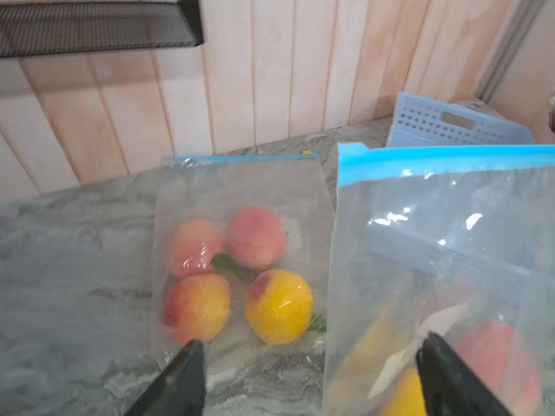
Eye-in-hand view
<question>How far should the hand move laterally to line up with the bag at pixel (230, 192)?</question>
<answer>left: 133 millimetres</answer>
<question>Depth of the bag at pixel (230, 192) from the viewer?</question>
<answer>500 millimetres</answer>
